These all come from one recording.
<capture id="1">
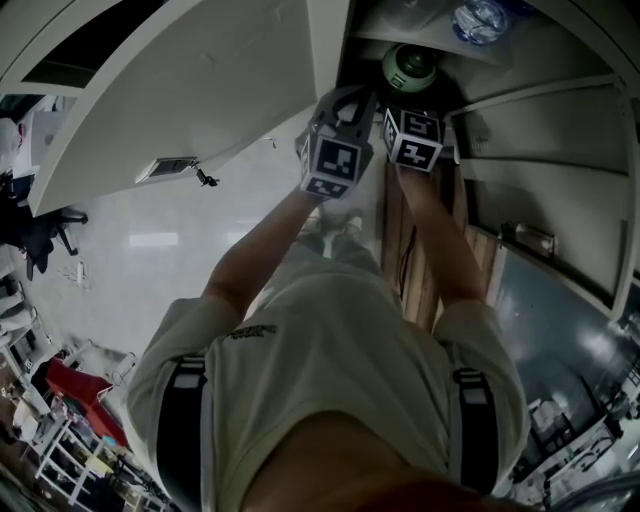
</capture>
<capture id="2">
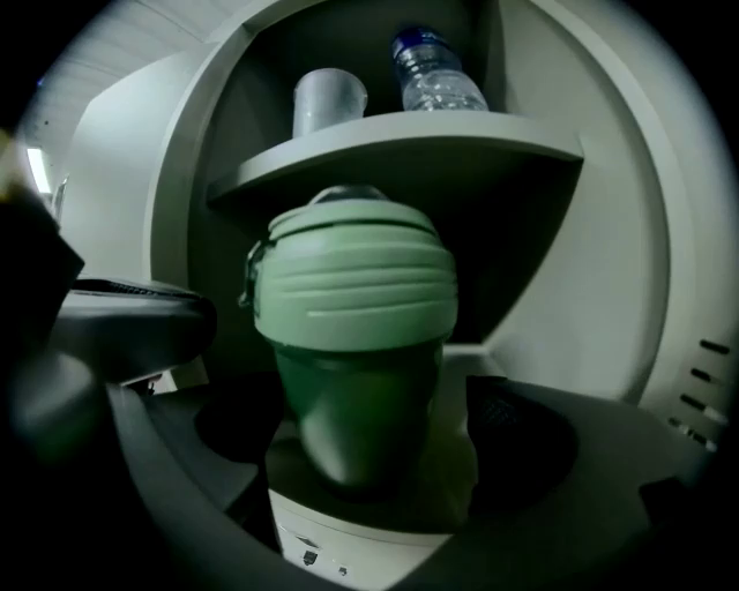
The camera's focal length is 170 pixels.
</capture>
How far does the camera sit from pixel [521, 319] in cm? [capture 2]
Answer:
Around 14.3 centimetres
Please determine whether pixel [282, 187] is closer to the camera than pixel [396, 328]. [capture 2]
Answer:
No
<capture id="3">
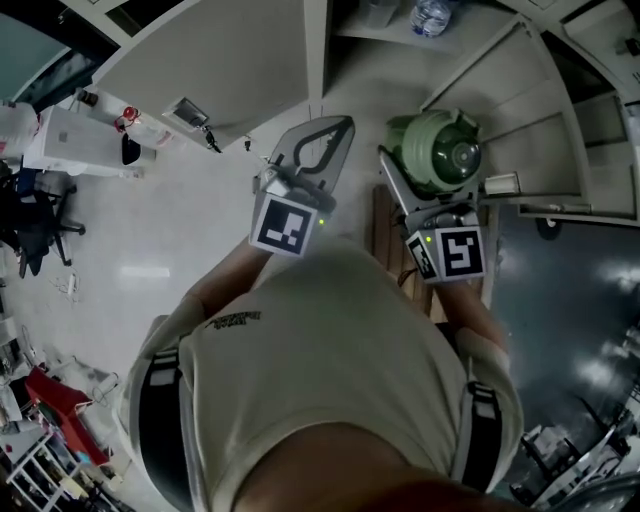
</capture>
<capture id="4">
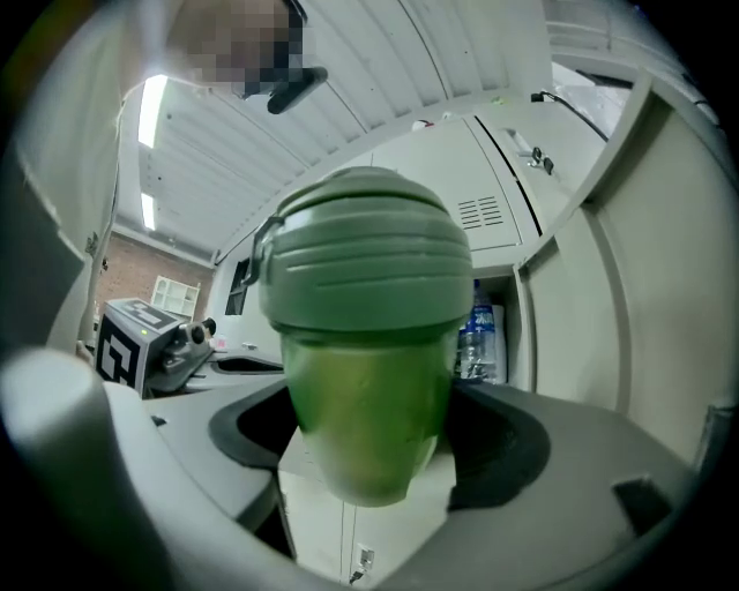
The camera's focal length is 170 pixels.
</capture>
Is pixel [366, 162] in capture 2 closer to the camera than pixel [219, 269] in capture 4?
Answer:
Yes
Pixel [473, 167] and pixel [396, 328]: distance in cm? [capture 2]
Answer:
Around 13.5 centimetres
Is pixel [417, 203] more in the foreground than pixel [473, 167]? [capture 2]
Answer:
No
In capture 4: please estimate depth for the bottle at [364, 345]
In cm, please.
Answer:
Around 4.7 centimetres
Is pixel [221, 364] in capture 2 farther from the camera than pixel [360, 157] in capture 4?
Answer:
No
